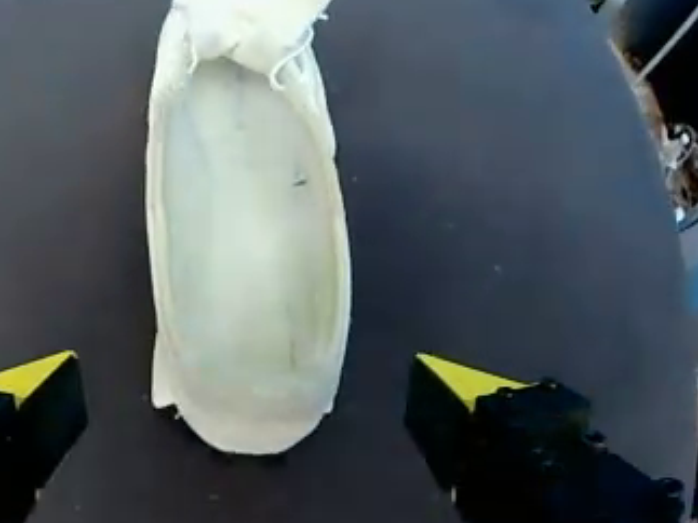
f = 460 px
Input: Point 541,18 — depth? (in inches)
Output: approx. 16.0 in
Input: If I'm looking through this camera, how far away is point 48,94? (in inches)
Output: approx. 9.9 in
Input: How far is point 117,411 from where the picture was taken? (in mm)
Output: approx. 210 mm
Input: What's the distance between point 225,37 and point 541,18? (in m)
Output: approx. 0.384 m
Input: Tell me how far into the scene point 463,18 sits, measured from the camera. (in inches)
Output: approx. 14.6 in
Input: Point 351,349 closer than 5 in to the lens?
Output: no
